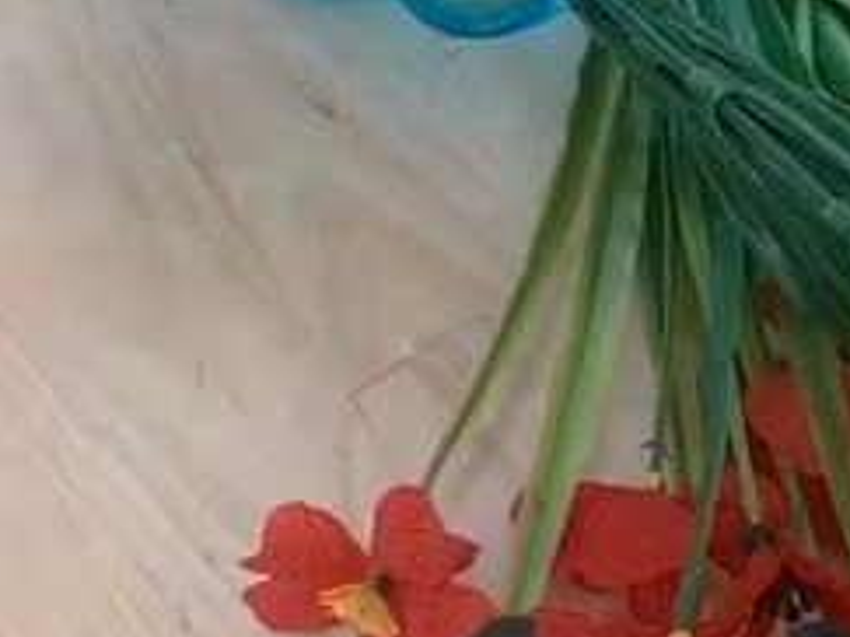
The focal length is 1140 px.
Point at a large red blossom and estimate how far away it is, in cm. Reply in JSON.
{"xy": [390, 593], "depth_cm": 16.5}
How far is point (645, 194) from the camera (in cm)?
18.0
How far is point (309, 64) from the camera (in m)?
0.195
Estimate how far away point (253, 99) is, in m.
0.193
